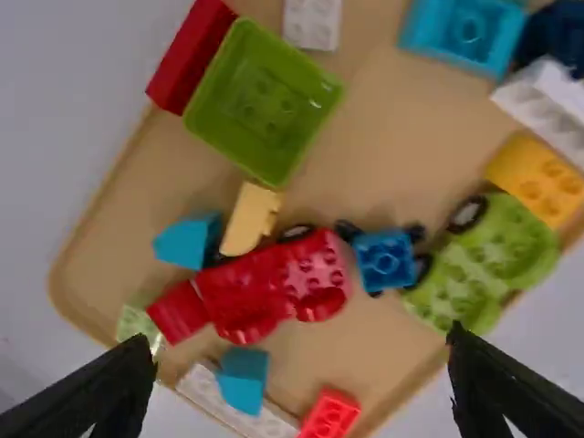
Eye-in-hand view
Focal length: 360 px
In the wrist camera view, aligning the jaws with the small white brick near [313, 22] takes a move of 0.7 centimetres right and 8.7 centimetres up.
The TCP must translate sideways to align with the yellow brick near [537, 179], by 14.1 centimetres right.
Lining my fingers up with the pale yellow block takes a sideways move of 3.2 centimetres left.
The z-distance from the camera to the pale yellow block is 21.6 centimetres.
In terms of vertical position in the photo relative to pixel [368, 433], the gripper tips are further up.
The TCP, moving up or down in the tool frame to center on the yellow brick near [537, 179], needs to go 0.4 centimetres up.
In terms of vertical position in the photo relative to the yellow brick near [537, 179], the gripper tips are further down.
